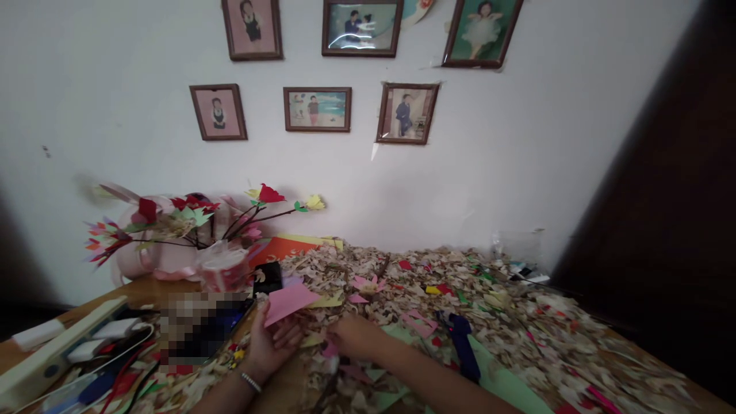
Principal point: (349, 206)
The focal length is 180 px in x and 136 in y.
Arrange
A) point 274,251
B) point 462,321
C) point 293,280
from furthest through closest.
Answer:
point 274,251, point 293,280, point 462,321

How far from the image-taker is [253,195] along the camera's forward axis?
56.7 centimetres

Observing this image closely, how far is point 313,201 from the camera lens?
1.980ft

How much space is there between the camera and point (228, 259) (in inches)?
17.00

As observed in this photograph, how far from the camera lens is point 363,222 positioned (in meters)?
0.687

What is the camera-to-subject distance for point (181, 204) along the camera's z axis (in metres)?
0.437

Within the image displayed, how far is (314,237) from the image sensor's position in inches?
26.98

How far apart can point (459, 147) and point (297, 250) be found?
703 mm

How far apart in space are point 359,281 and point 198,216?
45.3cm

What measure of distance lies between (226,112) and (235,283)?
2.144 feet

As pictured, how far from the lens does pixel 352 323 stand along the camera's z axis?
31.1 cm

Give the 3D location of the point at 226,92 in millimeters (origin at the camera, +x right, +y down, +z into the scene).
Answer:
(-361, -444, 536)

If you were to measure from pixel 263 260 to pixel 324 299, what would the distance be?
0.291 metres

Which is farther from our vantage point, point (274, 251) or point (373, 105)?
point (274, 251)

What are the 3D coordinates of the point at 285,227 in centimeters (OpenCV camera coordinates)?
(-24.4, 10.8, 69.9)

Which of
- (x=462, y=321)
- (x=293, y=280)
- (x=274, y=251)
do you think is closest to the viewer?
(x=462, y=321)

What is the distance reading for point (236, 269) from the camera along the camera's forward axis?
438 millimetres

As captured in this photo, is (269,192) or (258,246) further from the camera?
(258,246)

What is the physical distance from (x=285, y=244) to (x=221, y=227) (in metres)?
0.229

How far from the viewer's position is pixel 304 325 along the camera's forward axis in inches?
14.96

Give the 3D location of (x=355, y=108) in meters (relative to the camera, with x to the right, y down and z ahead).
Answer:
(0.020, -0.384, 0.539)

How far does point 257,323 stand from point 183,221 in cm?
32.4
